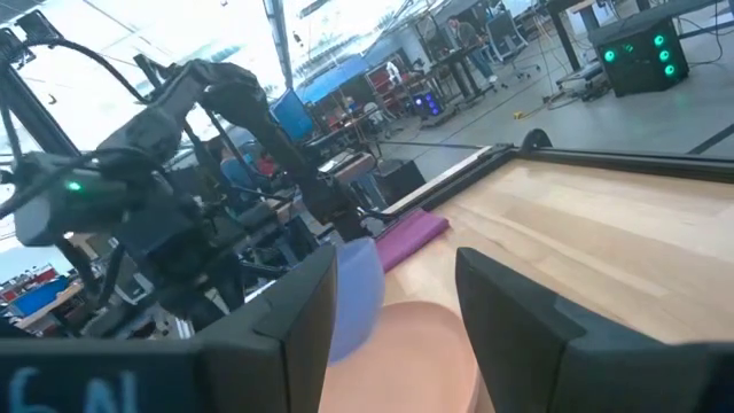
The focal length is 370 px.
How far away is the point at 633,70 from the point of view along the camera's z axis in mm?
2592

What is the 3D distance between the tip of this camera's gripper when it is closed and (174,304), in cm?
29.6

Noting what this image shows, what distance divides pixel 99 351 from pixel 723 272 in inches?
15.80

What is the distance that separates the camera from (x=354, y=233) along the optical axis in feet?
2.420

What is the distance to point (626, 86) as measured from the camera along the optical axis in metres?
2.690

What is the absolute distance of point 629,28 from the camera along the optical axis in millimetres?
2542

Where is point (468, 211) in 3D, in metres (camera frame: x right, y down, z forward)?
(0.181, 0.013, 0.651)

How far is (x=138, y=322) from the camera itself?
0.326 metres

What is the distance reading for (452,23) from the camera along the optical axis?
443.4 centimetres

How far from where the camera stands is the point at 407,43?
4.437 metres

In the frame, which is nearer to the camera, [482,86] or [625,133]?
[625,133]

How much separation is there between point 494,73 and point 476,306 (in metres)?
4.788

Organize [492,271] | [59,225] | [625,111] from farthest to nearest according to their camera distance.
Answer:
[625,111] > [59,225] > [492,271]

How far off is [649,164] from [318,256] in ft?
1.677

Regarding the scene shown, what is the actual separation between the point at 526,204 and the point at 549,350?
21.27 inches

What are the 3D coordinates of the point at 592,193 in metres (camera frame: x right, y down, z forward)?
(0.302, -0.015, 0.490)

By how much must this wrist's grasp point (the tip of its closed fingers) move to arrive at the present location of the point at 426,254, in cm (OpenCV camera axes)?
(8.8, 6.2, 49.1)

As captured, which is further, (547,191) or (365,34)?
(365,34)

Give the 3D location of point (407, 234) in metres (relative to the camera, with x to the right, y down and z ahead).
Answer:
(0.076, 0.054, 0.665)

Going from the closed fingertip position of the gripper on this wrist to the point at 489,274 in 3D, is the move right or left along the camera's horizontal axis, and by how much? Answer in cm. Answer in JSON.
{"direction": "right", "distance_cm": 1.8}

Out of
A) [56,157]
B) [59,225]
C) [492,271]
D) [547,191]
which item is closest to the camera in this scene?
[492,271]

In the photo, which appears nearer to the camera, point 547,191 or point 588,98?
point 547,191

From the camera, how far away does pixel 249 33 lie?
4187 millimetres

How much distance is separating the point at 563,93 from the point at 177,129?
3.653 metres

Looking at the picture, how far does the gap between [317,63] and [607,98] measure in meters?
3.008

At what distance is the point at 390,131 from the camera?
458.0 centimetres

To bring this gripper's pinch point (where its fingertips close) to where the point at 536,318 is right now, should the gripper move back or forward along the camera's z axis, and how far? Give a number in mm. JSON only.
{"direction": "back", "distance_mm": 42}
